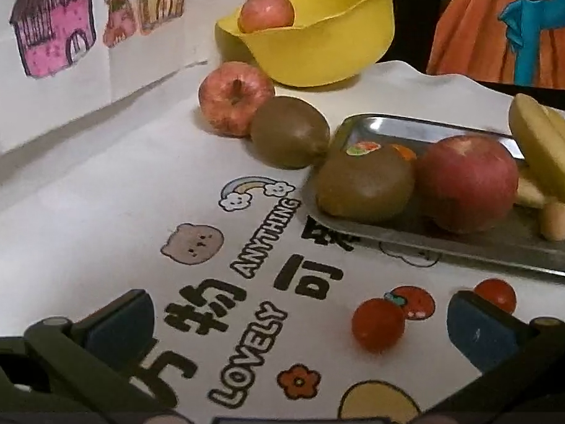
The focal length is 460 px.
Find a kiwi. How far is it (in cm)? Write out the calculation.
Position in the image: (365, 182)
Edges: (312, 191), (414, 180)
Size in the image = √((414 - 312)² + (191 - 180)²) = 103 px
Actual size ≈ 6.4 cm
Depth = focal length · actual size / size in the image = 460 · 6.4 / 103 = 28.6 cm
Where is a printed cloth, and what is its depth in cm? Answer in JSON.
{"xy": [62, 249], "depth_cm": 23.9}
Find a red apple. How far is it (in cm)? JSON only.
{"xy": [468, 184], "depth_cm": 26.4}
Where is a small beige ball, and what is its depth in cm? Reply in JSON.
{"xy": [559, 221], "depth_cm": 27.8}
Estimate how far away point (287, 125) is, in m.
0.34
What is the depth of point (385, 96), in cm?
53.3
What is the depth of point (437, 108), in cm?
51.1
